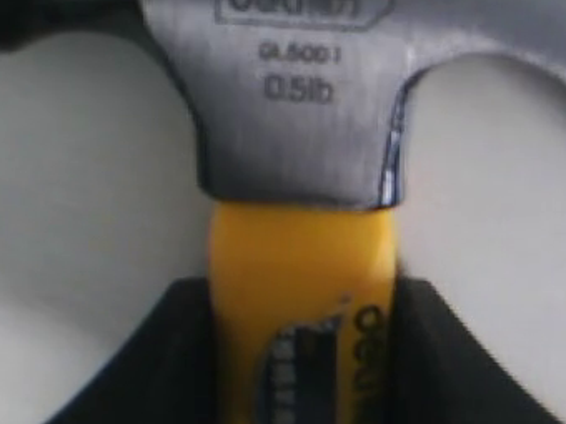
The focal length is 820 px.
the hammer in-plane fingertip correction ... 0.2 centimetres to the left, 5.3 centimetres up.
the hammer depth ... 8.6 centimetres.
